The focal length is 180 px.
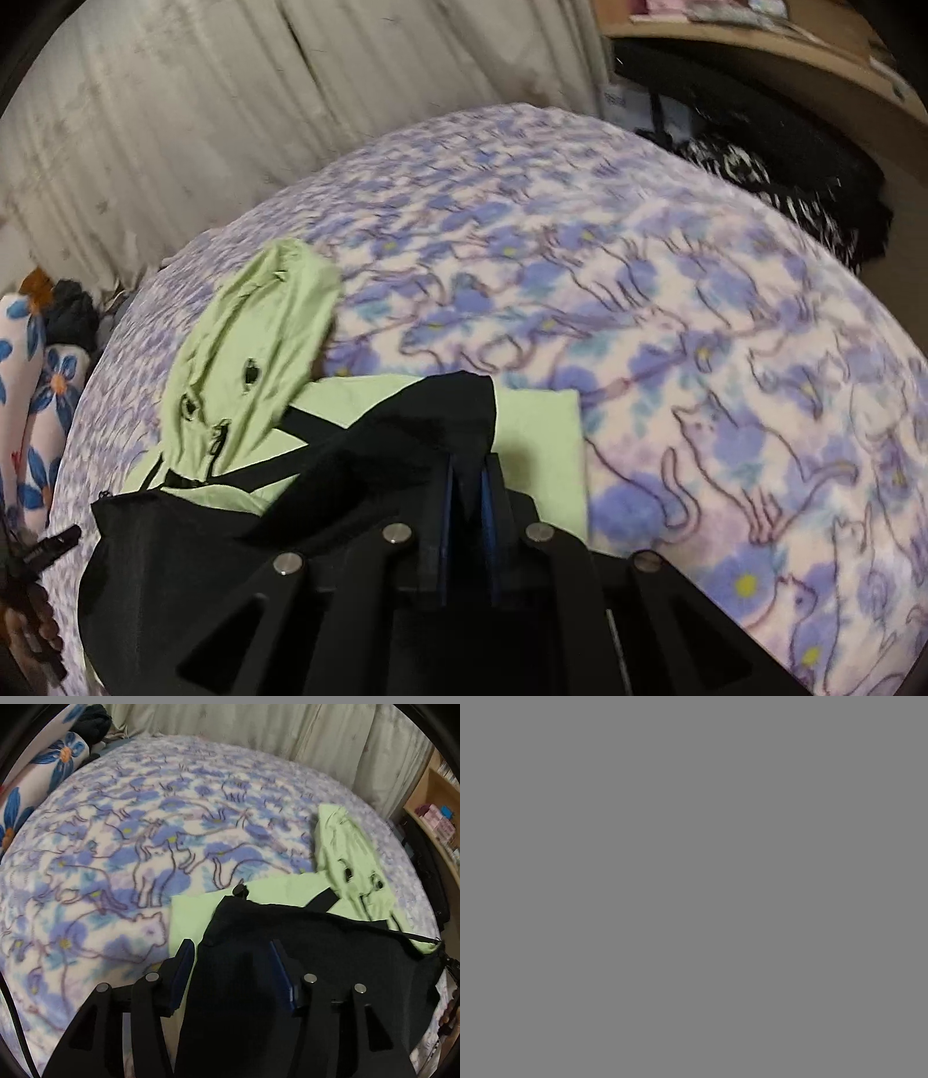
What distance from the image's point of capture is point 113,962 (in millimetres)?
136

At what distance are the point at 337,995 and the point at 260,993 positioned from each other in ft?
0.26

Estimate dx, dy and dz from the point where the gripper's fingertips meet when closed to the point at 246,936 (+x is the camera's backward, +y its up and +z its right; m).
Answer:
(-0.033, -0.001, 0.017)

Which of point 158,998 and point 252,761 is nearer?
point 158,998

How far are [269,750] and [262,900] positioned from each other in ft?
3.59

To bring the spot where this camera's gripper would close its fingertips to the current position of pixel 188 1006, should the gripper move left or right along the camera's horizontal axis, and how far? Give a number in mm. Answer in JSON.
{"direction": "left", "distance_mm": 33}

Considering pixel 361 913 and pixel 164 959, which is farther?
pixel 361 913

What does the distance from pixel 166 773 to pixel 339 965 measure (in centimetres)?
49.0

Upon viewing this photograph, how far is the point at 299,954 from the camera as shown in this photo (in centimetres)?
16.2

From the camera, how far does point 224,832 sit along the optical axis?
26.0 centimetres

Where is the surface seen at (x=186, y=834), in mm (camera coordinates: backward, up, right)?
(-244, 96, -63)

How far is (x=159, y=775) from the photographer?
1.042 feet

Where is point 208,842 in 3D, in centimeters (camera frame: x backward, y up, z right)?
(-24.4, 8.1, -3.0)

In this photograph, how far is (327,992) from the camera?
2.41 inches

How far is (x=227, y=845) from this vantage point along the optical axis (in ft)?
0.81

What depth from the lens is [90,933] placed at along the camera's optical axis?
5.54 inches

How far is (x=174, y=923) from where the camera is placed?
165 mm

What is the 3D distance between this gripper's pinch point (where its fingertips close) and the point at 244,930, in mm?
39

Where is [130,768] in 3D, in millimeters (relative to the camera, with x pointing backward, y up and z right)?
(-321, 352, -265)

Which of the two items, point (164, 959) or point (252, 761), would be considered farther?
point (252, 761)

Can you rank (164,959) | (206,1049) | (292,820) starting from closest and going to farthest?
(206,1049) < (164,959) < (292,820)

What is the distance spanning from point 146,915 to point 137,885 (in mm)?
43

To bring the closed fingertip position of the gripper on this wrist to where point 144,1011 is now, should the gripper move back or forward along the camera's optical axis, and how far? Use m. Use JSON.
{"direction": "back", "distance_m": 0.078}

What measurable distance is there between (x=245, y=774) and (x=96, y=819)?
0.39m

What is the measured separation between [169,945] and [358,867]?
0.36m

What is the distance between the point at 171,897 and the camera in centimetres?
18.8

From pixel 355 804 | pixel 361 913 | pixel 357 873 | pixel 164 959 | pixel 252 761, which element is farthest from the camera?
pixel 355 804
